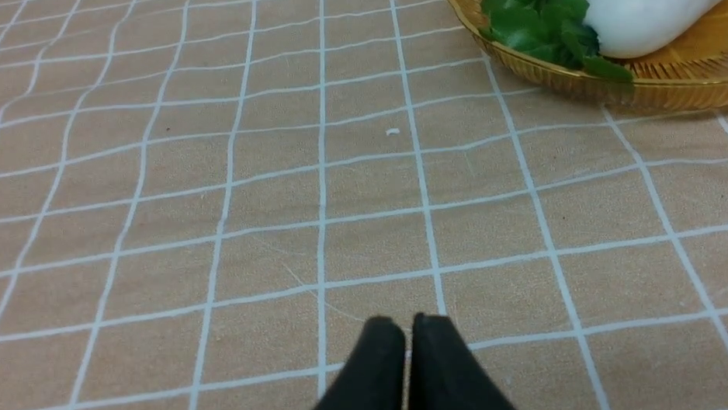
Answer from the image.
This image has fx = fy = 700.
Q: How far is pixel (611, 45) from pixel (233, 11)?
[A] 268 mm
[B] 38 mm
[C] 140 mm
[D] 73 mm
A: A
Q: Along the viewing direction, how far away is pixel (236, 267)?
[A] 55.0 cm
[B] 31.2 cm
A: B
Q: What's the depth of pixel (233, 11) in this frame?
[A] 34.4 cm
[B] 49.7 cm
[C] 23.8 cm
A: B
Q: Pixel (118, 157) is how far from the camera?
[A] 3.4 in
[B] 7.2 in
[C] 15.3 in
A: C
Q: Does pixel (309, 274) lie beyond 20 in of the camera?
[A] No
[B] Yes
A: A
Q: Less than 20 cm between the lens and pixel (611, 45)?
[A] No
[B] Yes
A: A
